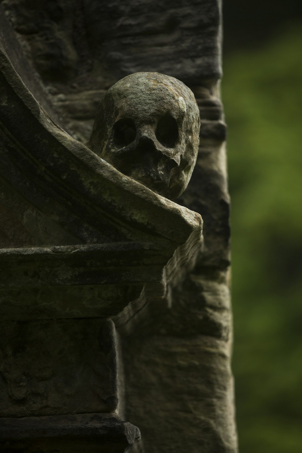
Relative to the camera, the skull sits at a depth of 1.05 m.
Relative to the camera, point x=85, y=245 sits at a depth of 1.01 m.
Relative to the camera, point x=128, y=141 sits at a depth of 1.09 m.
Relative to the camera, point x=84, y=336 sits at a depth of 1.09 m.
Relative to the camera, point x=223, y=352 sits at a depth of 1.38 m.
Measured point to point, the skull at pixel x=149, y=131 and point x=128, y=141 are 0.04 m apart.
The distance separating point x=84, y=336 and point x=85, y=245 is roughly 0.15 m.
